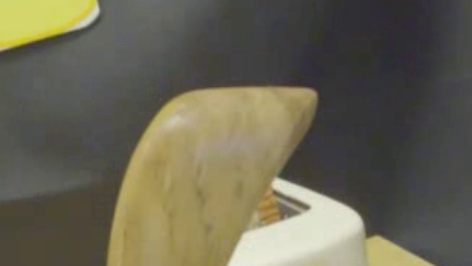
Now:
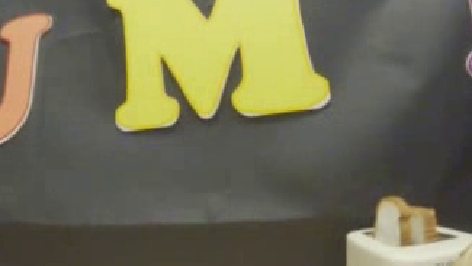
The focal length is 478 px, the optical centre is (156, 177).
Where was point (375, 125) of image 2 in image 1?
[167, 38]
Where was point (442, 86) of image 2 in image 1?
out of view
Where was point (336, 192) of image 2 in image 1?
[125, 140]
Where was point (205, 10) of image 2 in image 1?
out of view
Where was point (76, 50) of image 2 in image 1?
out of view
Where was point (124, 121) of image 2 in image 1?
out of view
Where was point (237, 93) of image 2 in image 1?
out of view
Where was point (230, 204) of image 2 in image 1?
out of view
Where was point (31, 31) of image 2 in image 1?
out of view
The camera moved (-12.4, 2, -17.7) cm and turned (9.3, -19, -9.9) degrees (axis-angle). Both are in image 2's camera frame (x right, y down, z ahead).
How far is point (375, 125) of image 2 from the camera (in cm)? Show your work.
Match in image 1: (167, 38)
Lens distortion: too large to triangulate
Depth by eye ≈ 60.7 cm
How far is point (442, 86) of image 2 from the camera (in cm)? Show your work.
Match in image 1: out of view, so can't triangulate
Depth by eye ≈ 56.5 cm
